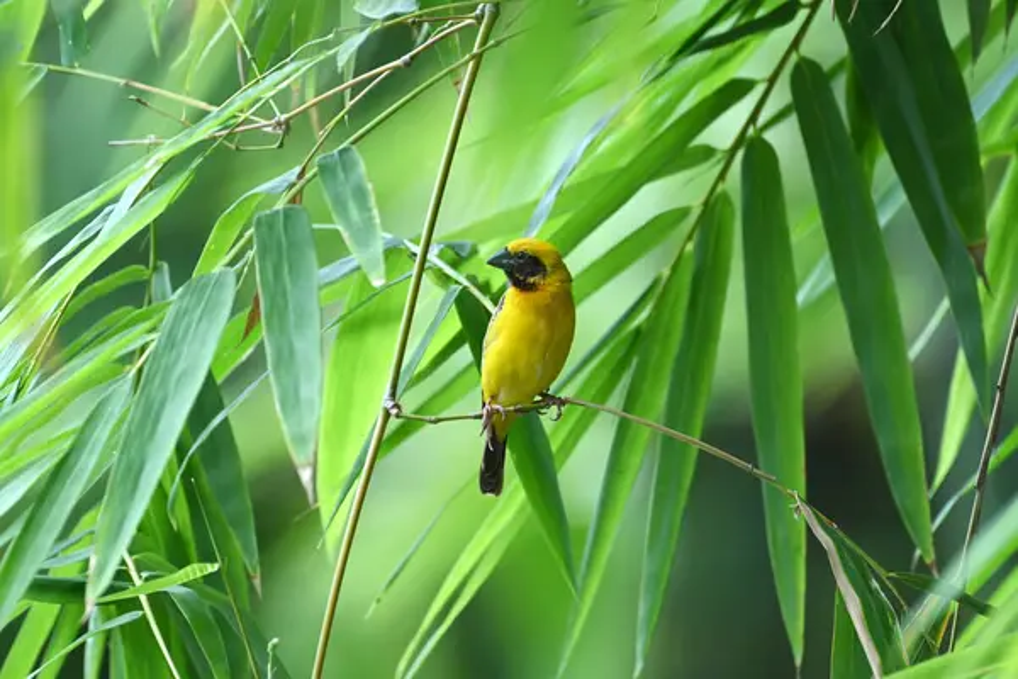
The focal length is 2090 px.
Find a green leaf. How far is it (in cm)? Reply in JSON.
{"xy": [777, 377], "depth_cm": 101.8}
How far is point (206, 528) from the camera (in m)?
1.016
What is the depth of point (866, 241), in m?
0.983
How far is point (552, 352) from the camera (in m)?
1.063
